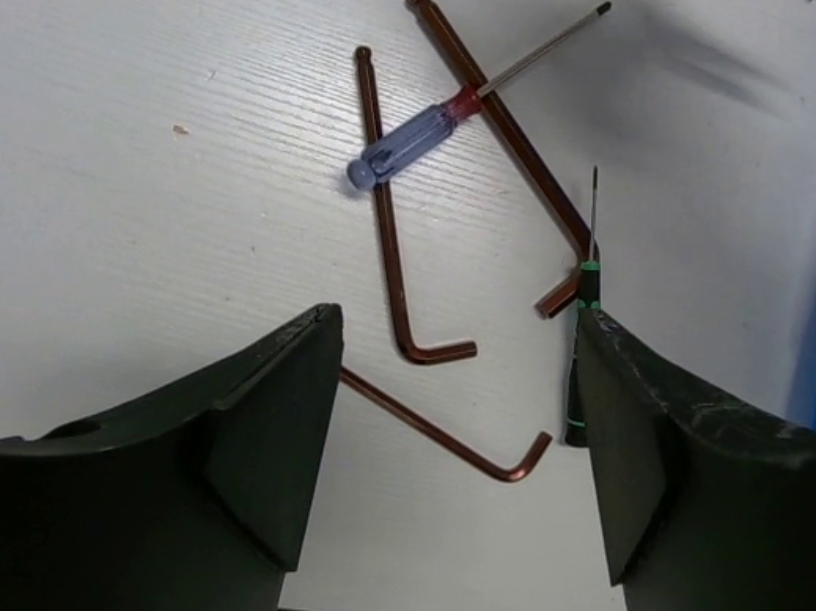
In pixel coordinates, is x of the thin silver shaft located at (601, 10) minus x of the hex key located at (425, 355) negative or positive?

Positive.

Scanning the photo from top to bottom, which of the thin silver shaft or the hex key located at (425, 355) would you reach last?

The hex key.

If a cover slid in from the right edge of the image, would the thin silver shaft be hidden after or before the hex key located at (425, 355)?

Before.

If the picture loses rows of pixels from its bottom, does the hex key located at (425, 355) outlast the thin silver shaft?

No.

